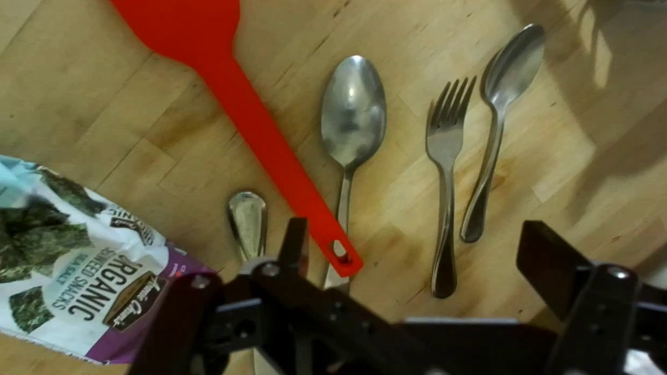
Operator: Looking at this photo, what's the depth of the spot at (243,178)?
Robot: Roughly 24.8 cm.
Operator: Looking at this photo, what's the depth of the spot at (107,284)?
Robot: Roughly 22.0 cm.
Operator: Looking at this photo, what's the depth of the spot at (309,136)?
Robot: Roughly 24.6 cm.
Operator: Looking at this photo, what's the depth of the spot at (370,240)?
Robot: Roughly 29.5 cm.
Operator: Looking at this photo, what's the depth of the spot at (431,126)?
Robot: Roughly 26.1 cm.
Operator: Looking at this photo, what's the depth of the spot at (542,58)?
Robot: Roughly 24.4 cm.
